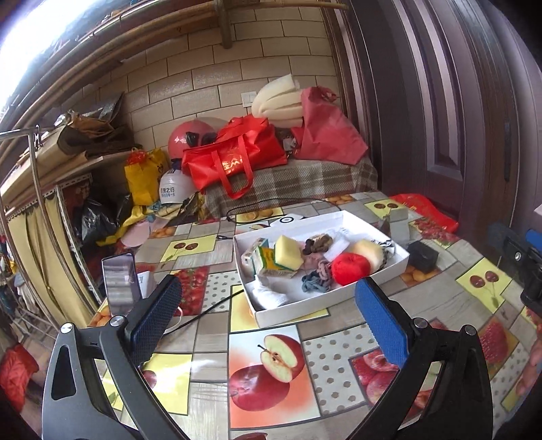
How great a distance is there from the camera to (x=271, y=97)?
744 millimetres

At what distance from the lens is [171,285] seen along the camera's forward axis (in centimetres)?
9.6

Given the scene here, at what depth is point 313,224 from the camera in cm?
51.4

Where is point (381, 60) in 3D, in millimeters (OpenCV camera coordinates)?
(490, -697, 599)

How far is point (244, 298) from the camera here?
0.353 metres

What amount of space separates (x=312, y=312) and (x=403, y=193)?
0.814 meters

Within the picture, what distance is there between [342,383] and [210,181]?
29.35 inches

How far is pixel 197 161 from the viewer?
2.489 ft

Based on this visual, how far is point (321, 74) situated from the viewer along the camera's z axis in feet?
3.066

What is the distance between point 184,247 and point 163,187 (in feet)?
1.494

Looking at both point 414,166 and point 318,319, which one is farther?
point 414,166

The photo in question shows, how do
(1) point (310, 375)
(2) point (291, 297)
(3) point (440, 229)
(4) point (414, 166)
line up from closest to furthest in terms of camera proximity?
(1) point (310, 375) < (2) point (291, 297) < (3) point (440, 229) < (4) point (414, 166)

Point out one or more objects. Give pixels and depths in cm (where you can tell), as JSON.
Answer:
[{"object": "dark door", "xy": [440, 102]}, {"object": "white box", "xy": [291, 313], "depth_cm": 28.4}, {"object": "black cable", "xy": [222, 301]}, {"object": "phone", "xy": [121, 281], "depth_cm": 28.2}, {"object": "green-and-yellow pack", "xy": [268, 262], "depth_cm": 34.4}, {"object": "dark scrunchie", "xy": [318, 243], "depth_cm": 35.9}]

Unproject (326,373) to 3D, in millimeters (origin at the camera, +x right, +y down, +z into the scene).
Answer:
(72, 187, 202)

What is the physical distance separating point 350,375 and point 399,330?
0.663 feet

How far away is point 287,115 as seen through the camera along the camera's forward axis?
2.617 ft

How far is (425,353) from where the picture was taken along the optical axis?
4.5 centimetres
